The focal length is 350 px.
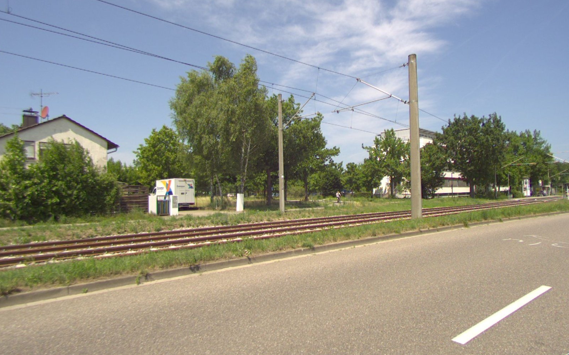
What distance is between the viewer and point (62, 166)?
62.6 ft

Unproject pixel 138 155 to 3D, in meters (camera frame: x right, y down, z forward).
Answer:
(-22.51, -3.24, 55.19)

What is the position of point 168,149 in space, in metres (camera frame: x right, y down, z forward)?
(-17.98, -4.14, 55.52)

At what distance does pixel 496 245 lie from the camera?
850 cm

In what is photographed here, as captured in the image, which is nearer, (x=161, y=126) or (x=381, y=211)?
(x=381, y=211)

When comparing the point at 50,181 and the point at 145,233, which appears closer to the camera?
the point at 145,233

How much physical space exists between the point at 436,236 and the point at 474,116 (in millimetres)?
55039

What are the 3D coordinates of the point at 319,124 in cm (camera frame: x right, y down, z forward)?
(335, -485, 3383)

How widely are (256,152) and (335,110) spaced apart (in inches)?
497

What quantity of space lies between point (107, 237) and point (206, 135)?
1634 cm

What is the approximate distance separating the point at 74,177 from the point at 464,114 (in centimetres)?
5361

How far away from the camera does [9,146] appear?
1797cm

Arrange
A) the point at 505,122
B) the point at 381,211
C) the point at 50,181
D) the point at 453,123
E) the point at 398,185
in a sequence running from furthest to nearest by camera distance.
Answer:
the point at 398,185 → the point at 453,123 → the point at 505,122 → the point at 381,211 → the point at 50,181

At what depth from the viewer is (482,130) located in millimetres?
53462

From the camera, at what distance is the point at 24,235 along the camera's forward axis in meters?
12.3

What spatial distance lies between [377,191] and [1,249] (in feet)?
237

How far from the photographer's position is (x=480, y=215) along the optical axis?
13.5 metres

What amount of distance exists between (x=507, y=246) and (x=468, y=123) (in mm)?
53585

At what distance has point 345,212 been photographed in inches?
971

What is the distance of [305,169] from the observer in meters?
49.9

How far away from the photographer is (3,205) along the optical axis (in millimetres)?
17199

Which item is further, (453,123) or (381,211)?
(453,123)

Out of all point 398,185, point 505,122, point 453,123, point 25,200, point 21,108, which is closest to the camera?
point 25,200
